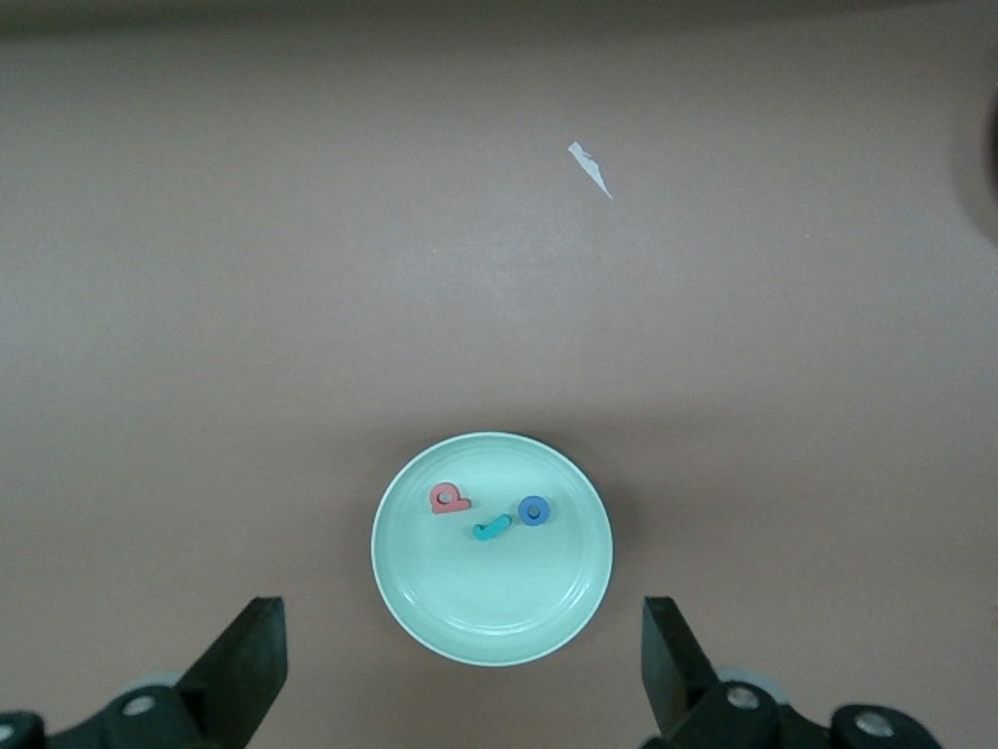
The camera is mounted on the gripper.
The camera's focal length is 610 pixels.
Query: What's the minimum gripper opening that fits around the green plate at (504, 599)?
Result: Close to 0.198 m.
